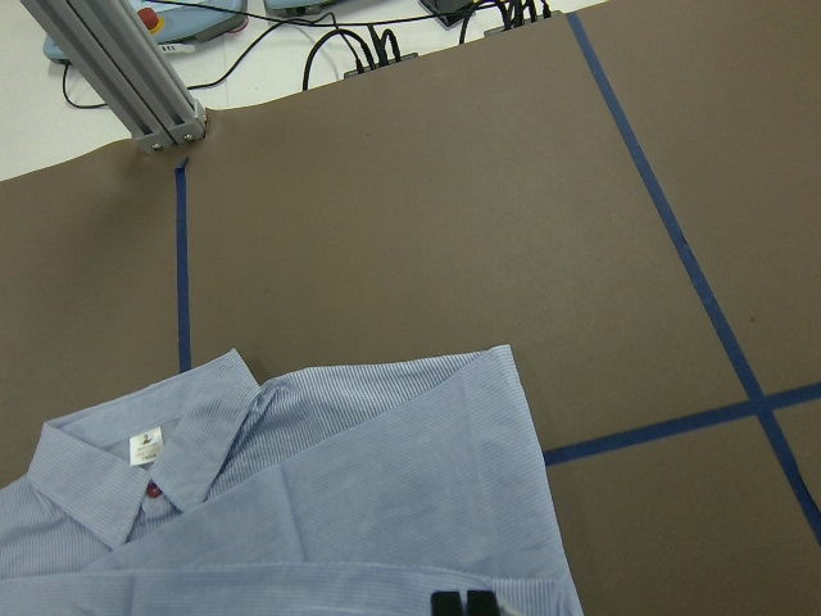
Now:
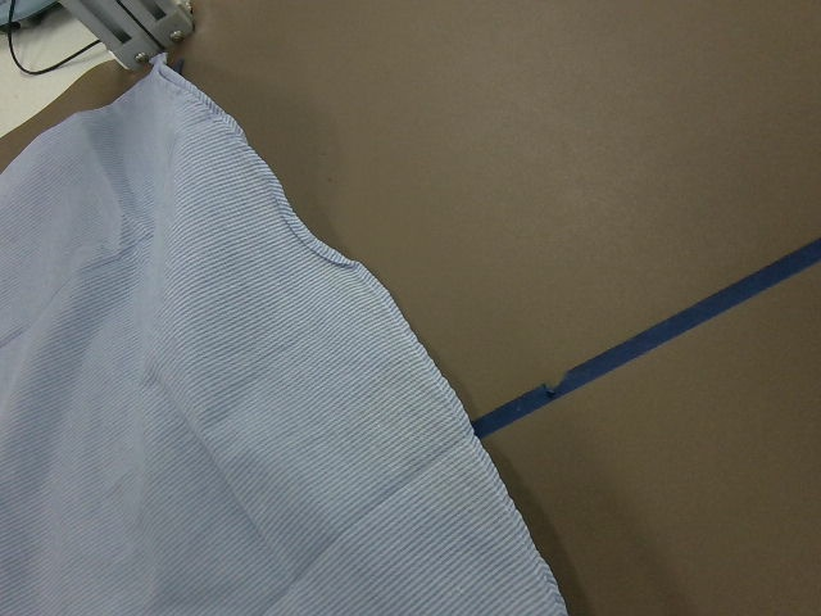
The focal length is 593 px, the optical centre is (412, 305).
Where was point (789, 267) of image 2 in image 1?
[555, 458]
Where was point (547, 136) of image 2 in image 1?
[428, 307]
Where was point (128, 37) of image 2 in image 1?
[150, 131]
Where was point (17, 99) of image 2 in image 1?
[56, 124]
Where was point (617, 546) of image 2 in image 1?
out of view
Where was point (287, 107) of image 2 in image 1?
[254, 222]
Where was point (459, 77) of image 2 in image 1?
[384, 241]
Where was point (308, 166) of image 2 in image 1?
[255, 275]
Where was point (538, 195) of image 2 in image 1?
[407, 351]
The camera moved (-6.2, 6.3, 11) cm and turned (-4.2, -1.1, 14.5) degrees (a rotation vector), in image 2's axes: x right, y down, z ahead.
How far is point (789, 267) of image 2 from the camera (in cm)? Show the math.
In image 1: (555, 458)
Lens distortion: small
Without the rotation = (555, 458) rotated by (4.2, 1.1, -14.5) degrees = (593, 372)
Shift in x = 593 - 789 = -196 px
Pixels from centre = 593 - 412 = 181 px
Depth = (focal length * move right - pixels from centre * move ahead) / shift = (593 * (-6.2) - 181 * 11) / (-196) = (-3676.6 - 1991) / (-196) = -5667.6 / (-196) = 28.9 cm
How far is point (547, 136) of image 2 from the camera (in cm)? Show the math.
In image 1: (428, 307)
Lens distortion: small
Without the rotation = (428, 307) rotated by (4.2, 1.1, -14.5) degrees = (434, 258)
Shift in y = 258 - 136 = 122 px
Pixels from centre = 258 - 305 = -47 px
Depth = (focal length * move down - pixels from centre * move ahead) / shift = (593 * 6.3 - (-47) * 11) / 122 = (3735.9 - (-517)) / 122 = 4252.9 / 122 = 34.9 cm
